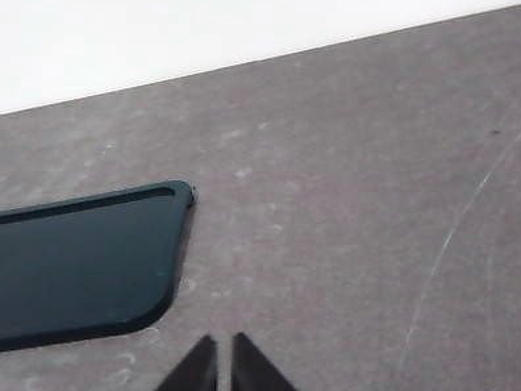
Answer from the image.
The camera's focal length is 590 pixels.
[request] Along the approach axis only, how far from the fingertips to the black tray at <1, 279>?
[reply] Around 0.263 m.
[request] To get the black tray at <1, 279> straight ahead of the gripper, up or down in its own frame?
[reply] Down.
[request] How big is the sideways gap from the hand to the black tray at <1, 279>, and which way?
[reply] Left 0.152 m.
